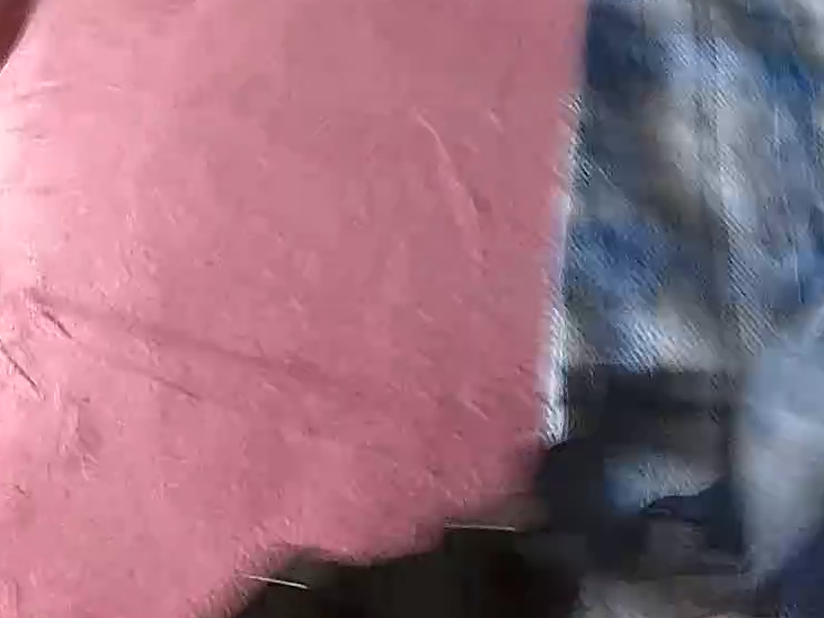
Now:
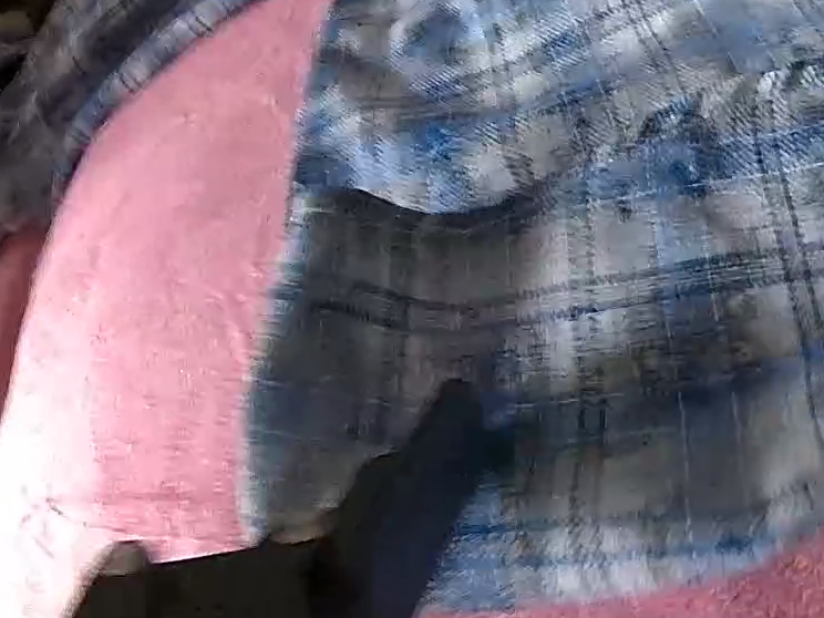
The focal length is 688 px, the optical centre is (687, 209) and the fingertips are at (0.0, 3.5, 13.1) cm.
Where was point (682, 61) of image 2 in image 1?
out of view
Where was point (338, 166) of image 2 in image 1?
[649, 45]
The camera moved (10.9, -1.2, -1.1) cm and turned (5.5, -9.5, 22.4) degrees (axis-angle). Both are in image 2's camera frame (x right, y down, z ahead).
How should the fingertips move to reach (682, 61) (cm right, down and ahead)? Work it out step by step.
Match in image 1: out of view, so can't triangulate
Depth ≈ 17.8 cm
Right of the camera = (x - centre x) × depth / focal length = (682 - 687) × 17.8 / 688 = -0.1 cm
Down from the camera = (y - centre y) × depth / focal length = (61 - 209) × 17.8 / 688 = -3.8 cm
Offset = (right, down, depth) - fingertips = (-0.1, -3.8, 17.8) - (0.0, 3.5, 13.1) = (-0.1, -7.3, 4.7) cm
Between the fingers? no
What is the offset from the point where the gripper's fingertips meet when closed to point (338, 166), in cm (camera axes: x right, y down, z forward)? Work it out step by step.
Match in image 1: (649, 45)
Lens distortion: too large to triangulate
Depth ≈ 18.8 cm
Right of the camera ≈ -10.5 cm
Down from the camera ≈ -1.3 cm
Offset = (right, down, depth) - fingertips = (-10.5, -1.3, 18.8) - (0.0, 3.5, 13.1) = (-10.5, -4.8, 5.7) cm
Between the fingers? no
